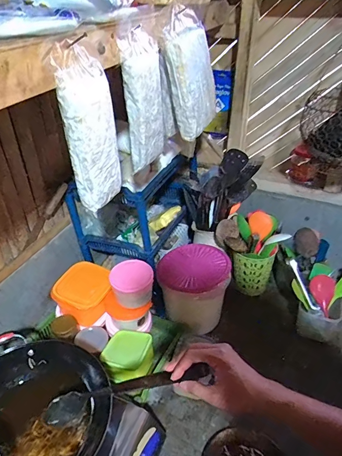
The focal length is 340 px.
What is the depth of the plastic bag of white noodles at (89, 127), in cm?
51.4
